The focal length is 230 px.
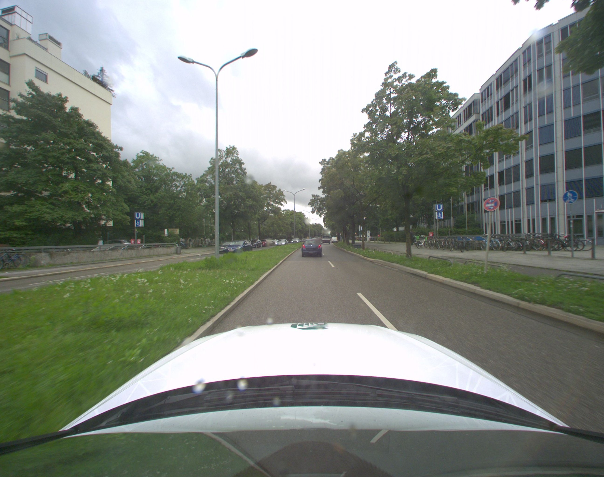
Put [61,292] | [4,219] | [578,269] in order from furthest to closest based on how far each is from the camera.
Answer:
[4,219], [578,269], [61,292]

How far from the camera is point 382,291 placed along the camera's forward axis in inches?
254

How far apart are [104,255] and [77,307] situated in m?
16.4

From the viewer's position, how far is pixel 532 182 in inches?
999

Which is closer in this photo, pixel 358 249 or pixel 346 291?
pixel 346 291

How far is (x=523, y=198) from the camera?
2656 cm

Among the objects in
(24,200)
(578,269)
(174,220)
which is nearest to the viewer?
(578,269)

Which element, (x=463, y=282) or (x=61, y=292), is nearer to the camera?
(x=61, y=292)

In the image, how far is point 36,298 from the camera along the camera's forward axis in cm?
490

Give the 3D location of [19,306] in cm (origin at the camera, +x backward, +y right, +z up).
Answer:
(-434, -551, -132)

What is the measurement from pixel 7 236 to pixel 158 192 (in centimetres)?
2139

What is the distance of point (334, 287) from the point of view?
7161mm

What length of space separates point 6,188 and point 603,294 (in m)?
34.1

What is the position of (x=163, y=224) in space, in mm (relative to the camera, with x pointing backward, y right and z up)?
(-41660, -26369, 2279)

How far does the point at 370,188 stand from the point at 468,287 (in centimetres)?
704

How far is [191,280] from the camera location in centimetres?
709

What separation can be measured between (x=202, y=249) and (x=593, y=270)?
125ft

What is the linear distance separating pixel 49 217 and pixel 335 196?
25523 mm

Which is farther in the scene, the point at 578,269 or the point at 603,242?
the point at 603,242

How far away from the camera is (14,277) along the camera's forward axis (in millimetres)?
11035

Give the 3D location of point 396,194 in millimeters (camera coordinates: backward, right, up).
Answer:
(-11826, 4719, 2224)

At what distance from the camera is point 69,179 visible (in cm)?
2028

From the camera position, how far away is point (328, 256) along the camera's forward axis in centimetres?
2016
